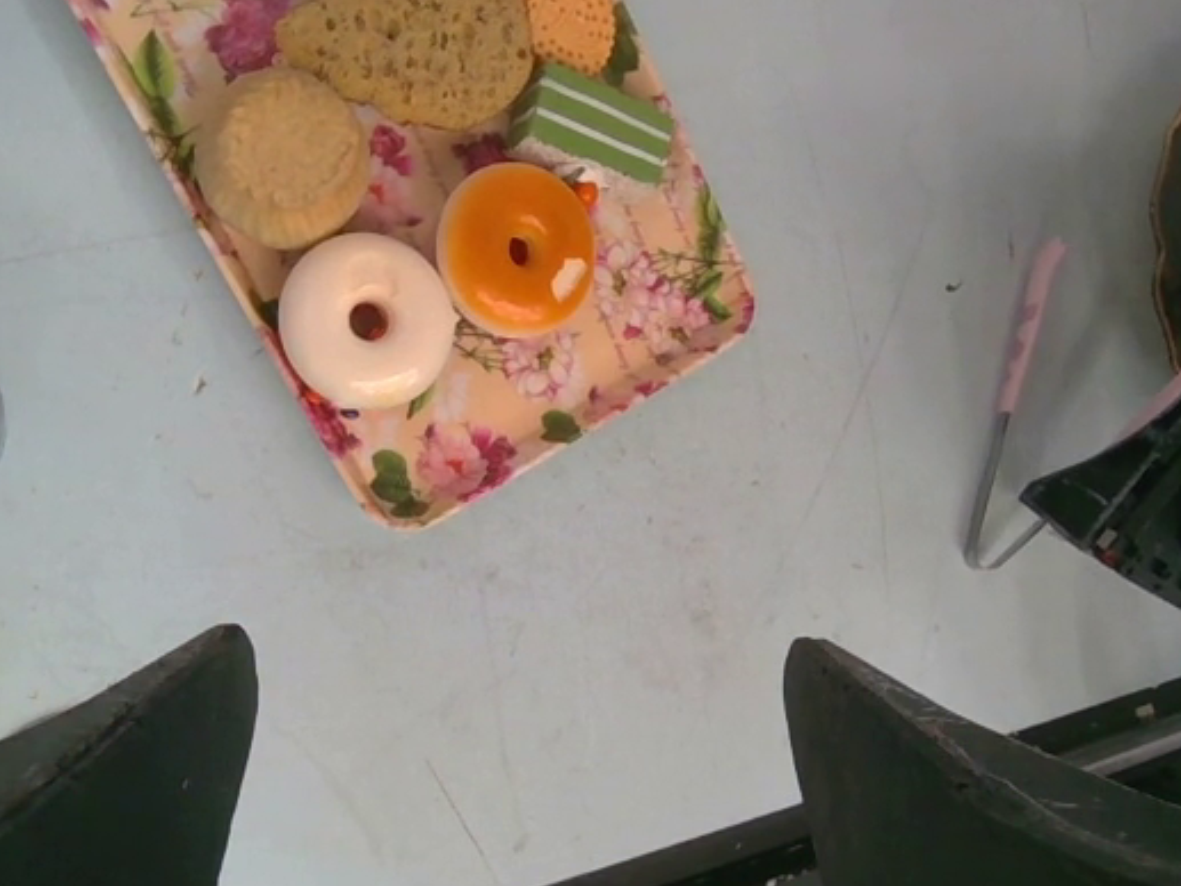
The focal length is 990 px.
Does the left side of the frame lie nearer to the white donut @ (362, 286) than the right side does?
yes

To slide the white donut toward the centre of the photo, which side of it should you push on, left or right?
left

